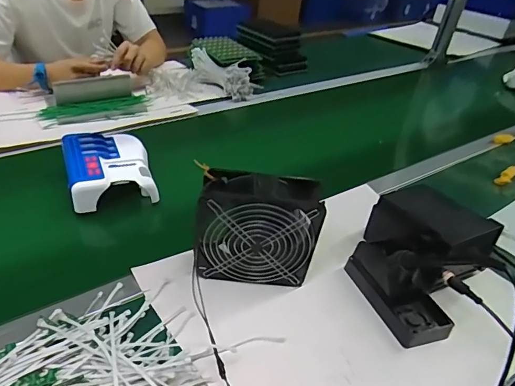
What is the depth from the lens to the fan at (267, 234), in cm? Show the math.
Edges: (195, 225), (322, 225)
Physical size across the view ~ 17.1 cm
Size in pixels = 322 - 195 = 127 px
Focal length ~ 420 px
Distance = focal length * physical size / size in pixels = 420 * 17.1 / 127 = 56.6 cm
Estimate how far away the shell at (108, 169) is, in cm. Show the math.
Edges: (68, 188), (157, 188)
Physical size across the view ~ 15.5 cm
Size in pixels = 157 - 68 = 89 px
Distance = focal length * physical size / size in pixels = 420 * 15.5 / 89 = 73.1 cm
